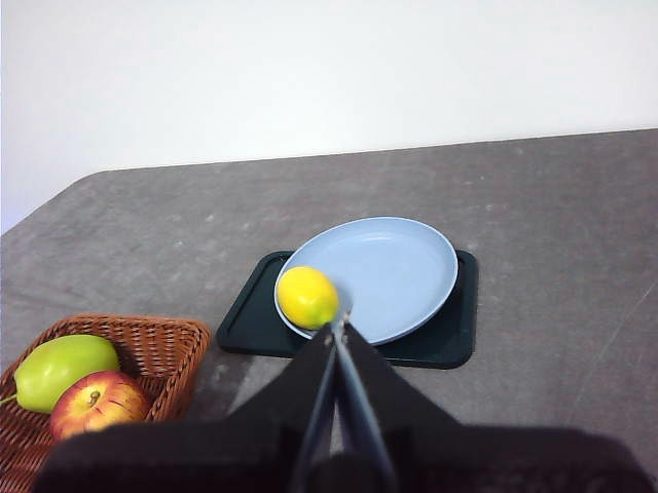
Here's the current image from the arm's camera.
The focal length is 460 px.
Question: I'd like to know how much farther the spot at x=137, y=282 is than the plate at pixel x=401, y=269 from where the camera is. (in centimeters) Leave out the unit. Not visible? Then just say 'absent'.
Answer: 11.5

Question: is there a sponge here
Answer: No

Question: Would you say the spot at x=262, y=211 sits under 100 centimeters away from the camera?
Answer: Yes

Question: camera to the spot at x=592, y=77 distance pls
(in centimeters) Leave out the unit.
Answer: 66.0

